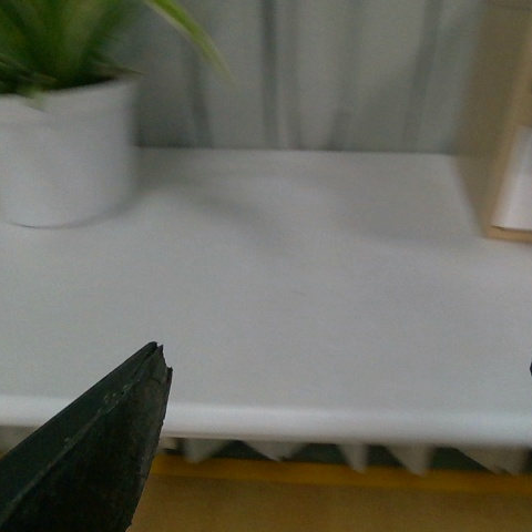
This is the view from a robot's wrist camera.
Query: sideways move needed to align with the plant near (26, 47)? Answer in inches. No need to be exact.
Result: 9 left
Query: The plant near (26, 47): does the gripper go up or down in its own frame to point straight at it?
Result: up
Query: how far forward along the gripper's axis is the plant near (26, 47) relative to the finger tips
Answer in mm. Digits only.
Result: 335
